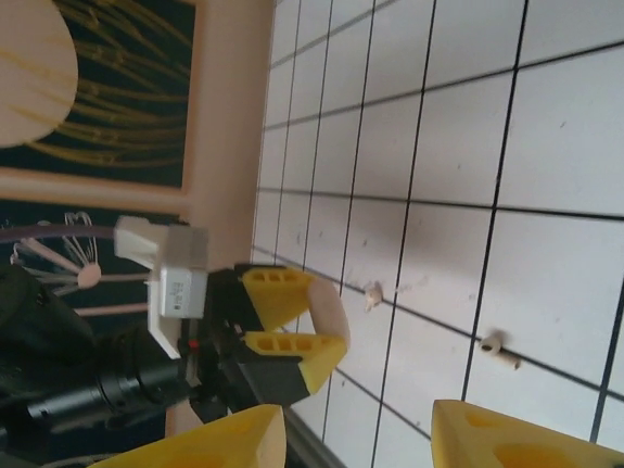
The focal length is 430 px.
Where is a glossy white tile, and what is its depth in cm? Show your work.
Position in the image: (582, 129)
Endpoints: (570, 210), (594, 54)
Size in pixels = √((594 − 570)² + (210 − 54)²) = 158 px
True size ≈ 9.5 cm
Distance from the camera = focal length × true size ÷ size in pixels = 430 × 9.5 ÷ 158 = 25.9 cm
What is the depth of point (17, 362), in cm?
25.3
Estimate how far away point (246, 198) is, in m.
0.787
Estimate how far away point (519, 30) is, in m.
0.305
